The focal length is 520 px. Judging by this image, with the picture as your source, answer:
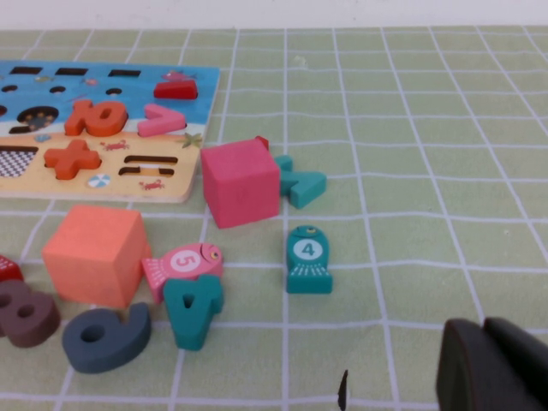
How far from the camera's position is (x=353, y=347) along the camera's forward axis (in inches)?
8.33

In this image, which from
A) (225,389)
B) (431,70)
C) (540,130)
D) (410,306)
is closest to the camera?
(225,389)

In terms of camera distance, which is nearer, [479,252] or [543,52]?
[479,252]

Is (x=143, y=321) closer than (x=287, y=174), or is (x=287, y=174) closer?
(x=143, y=321)

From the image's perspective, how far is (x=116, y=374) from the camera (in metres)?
0.200

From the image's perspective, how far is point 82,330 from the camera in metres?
0.204

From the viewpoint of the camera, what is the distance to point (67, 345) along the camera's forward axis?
0.199 m

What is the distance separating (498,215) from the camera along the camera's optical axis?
27.3 cm

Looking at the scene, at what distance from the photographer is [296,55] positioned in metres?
0.399

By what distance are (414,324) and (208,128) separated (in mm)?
174

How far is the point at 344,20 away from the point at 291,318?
30.5cm

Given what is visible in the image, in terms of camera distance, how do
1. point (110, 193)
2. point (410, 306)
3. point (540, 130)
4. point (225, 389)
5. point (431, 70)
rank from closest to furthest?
point (225, 389) → point (410, 306) → point (110, 193) → point (540, 130) → point (431, 70)

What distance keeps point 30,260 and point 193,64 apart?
0.662ft

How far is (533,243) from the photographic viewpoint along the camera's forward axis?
259mm

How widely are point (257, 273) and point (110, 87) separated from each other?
18.7 centimetres

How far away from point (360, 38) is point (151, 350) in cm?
31.4

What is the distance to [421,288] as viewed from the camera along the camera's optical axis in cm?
23.5

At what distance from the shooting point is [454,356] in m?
0.104

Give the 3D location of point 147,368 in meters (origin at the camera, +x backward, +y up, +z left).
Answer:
(-0.202, -0.061, 0.047)

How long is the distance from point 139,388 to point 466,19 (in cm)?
40.5

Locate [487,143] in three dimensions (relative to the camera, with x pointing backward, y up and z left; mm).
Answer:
(-321, 42, -136)

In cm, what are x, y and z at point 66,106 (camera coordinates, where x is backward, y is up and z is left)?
(-33.1, 6.6, 12.7)

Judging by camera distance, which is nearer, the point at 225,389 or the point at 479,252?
the point at 225,389
